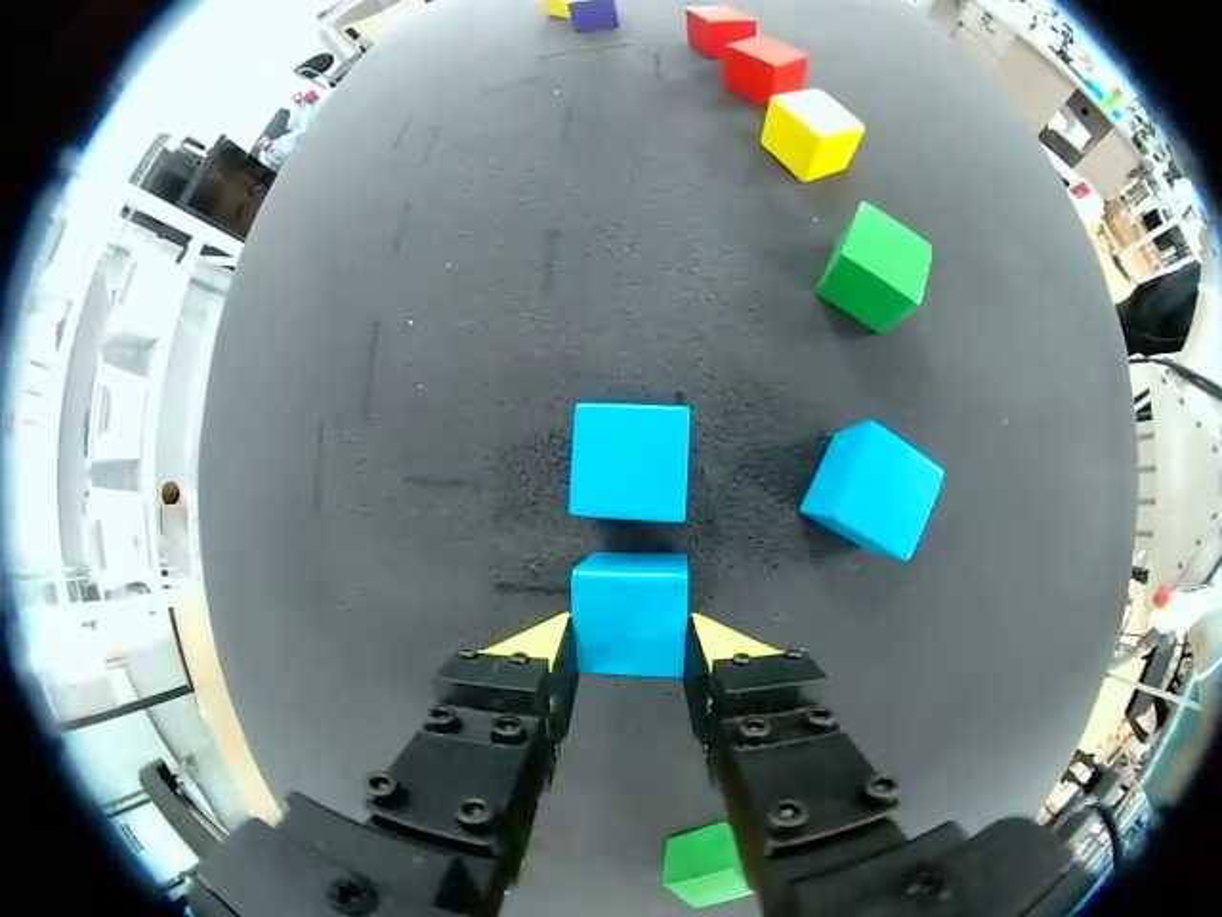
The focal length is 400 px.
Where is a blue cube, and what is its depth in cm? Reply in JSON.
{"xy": [631, 614], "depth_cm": 9.9}
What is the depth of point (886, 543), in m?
0.10
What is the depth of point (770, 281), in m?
0.13
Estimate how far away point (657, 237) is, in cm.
13.7
